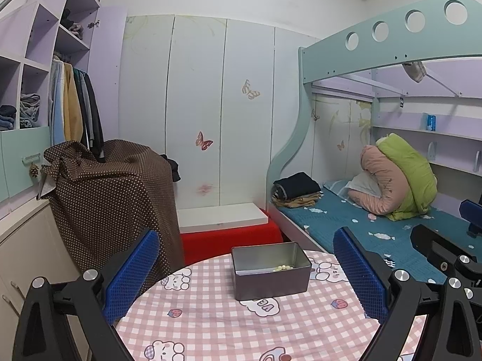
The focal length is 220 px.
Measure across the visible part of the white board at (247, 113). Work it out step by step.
True size ≈ 38.9 cm
Endpoints: (221, 112), (271, 114)
Size in the image = √((271 − 221)² + (114 − 112)²) = 50 px
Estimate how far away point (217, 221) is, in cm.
140.9
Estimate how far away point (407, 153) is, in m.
1.312
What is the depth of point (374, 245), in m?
0.981
